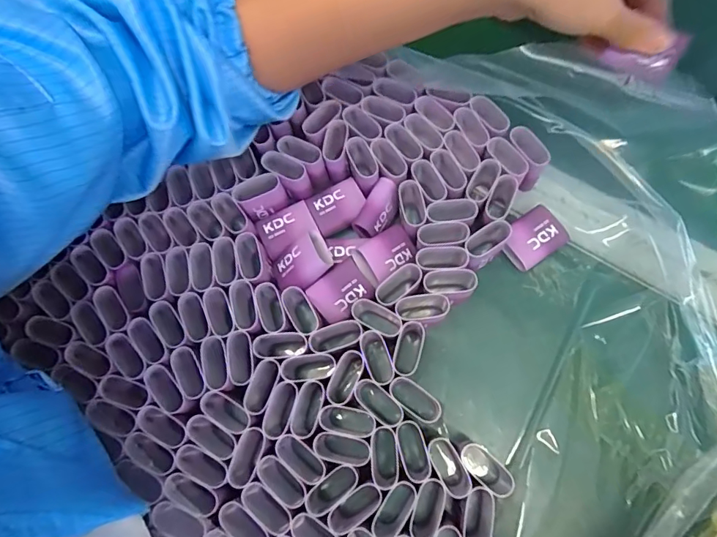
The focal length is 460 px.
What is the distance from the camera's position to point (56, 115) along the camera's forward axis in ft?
0.729

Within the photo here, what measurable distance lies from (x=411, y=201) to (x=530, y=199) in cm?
9.3

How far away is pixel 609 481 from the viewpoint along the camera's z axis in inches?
11.20

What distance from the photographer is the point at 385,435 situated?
0.315 m

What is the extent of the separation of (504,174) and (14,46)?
11.09 inches

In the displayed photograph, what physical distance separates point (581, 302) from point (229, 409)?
253 millimetres

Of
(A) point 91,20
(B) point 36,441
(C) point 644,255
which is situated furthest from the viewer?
(C) point 644,255

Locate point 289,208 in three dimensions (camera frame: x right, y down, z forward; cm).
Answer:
(-5.2, -4.6, 35.5)

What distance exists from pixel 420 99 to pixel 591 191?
148mm

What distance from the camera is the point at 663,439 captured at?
29.6 cm

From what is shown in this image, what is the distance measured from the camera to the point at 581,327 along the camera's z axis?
11.88 inches

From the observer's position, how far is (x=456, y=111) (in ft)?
1.105

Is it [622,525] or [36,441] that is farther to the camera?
[622,525]

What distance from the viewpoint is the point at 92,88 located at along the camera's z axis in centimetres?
23.9

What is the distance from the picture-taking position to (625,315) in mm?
305

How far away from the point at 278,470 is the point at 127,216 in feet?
0.667

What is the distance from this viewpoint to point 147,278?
0.325 metres

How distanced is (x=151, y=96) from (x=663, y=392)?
370 mm

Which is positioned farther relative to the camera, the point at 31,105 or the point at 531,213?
the point at 531,213

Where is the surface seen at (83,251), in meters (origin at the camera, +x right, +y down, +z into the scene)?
(-0.193, -0.012, 0.336)

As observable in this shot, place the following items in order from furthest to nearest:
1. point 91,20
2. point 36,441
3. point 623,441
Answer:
point 623,441 > point 91,20 > point 36,441

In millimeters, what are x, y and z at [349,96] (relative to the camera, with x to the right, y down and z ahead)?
(-6, -131, 353)
